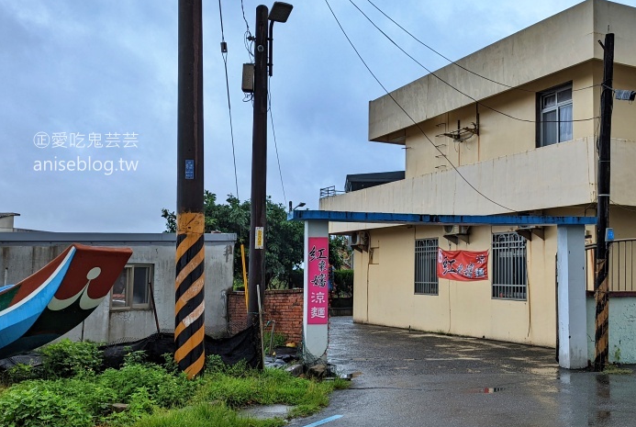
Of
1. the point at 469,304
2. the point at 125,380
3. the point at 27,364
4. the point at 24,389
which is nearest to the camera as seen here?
the point at 24,389

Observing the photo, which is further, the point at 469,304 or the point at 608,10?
the point at 469,304

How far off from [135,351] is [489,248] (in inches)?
418

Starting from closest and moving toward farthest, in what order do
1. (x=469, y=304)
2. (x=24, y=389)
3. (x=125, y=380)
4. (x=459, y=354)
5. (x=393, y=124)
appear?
(x=24, y=389), (x=125, y=380), (x=459, y=354), (x=469, y=304), (x=393, y=124)

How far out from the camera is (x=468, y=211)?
713 inches

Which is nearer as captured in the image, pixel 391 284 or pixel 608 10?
pixel 608 10

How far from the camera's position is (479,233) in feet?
60.0

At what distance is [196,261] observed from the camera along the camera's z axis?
10.1 metres

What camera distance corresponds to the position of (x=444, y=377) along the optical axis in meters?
11.3

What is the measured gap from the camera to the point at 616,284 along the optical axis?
15035mm

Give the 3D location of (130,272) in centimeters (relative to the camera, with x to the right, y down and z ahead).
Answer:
(-414, 131, 1519)

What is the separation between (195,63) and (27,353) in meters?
6.19

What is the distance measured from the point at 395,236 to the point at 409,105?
4452 millimetres

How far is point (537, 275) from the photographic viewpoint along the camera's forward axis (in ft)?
52.9

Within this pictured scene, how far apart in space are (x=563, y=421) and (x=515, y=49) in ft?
36.7

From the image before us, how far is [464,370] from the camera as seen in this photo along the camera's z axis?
12170 mm

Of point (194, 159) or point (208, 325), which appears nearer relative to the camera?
point (194, 159)

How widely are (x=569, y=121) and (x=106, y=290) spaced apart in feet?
36.0

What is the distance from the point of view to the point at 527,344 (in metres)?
16.2

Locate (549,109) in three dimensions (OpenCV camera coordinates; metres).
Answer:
(5.71, -2.56, 16.46)

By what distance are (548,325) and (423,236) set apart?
6.12 metres

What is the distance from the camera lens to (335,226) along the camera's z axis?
25.9 metres

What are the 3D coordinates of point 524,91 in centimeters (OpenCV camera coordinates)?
(525, -310, 1696)
